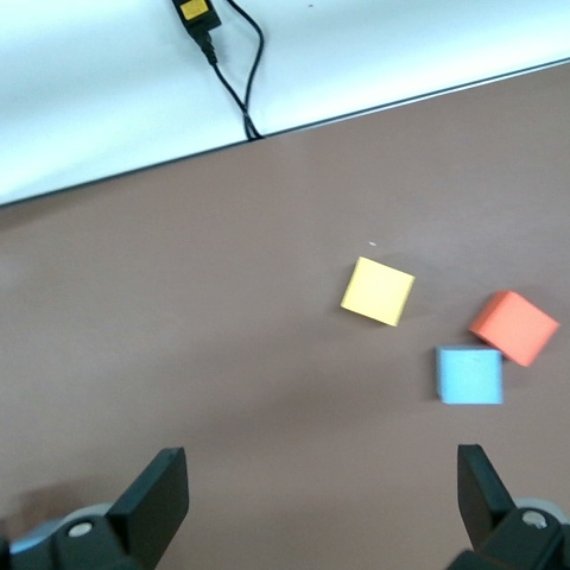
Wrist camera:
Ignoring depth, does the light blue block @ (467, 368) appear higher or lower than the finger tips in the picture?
higher

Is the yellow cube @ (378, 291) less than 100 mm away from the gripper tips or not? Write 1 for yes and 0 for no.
0

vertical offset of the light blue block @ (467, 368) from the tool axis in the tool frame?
down by 69 mm

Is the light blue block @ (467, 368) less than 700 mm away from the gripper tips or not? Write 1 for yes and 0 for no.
1

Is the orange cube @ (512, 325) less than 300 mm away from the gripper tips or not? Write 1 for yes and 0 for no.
0

